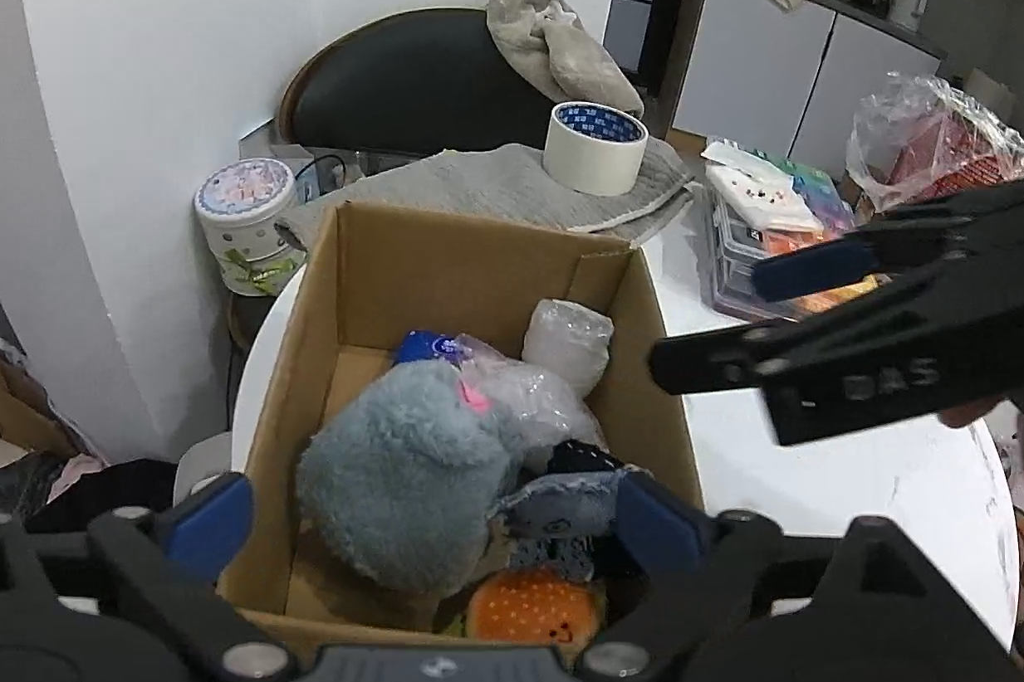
Tracing a straight line with your finger from the tape roll toward the grey plush toy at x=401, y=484, do you move right or left?
Answer: left
To push the tape roll closer to the grey plush toy, which way in the camera image should the gripper shove it, left or right?
Answer: left
Suppose a depth-based mist overlay is applied to the picture. Which of the tape roll or the grey plush toy would be hidden more by the mist?
Answer: the tape roll
